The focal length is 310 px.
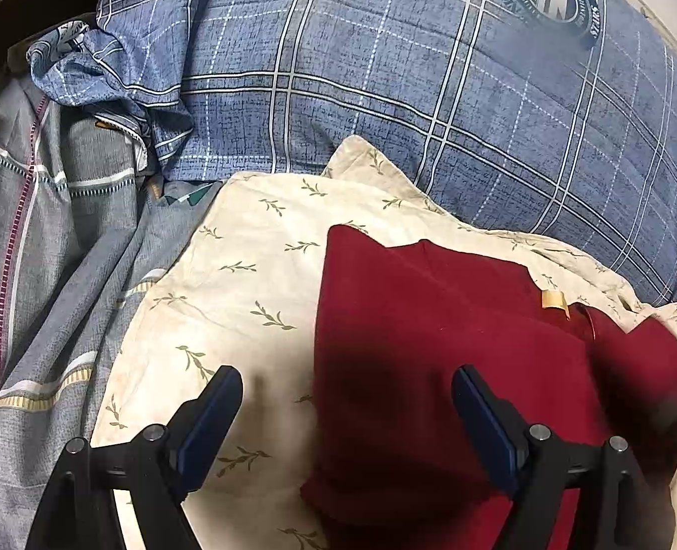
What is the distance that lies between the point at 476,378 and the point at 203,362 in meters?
0.119

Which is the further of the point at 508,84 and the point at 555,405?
the point at 508,84

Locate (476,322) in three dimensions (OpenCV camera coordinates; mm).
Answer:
(82, 28, 170)

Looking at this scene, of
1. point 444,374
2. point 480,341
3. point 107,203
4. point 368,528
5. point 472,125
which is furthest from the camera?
point 472,125

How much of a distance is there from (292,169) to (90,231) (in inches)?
7.70

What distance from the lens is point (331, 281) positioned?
0.491 feet

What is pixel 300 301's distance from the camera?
0.171 m

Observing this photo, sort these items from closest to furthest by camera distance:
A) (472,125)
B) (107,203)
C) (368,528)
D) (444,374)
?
(368,528), (444,374), (107,203), (472,125)

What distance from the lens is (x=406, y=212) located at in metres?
0.252

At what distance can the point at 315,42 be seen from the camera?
0.700ft

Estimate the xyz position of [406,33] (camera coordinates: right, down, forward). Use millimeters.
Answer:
(58, -217, 208)

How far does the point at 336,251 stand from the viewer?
0.516 ft

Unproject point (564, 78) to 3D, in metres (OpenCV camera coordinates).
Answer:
(0.230, -0.208, 0.204)

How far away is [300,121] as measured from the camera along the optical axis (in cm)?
24.9

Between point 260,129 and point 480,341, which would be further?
point 260,129

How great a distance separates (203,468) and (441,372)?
113 millimetres

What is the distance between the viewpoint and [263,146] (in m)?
0.272

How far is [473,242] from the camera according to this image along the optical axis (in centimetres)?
25.6

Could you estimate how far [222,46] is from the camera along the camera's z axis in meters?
0.216

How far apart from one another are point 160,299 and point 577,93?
414 mm

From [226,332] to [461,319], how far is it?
0.128 m

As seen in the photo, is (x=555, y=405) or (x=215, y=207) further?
(x=215, y=207)

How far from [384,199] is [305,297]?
123 mm
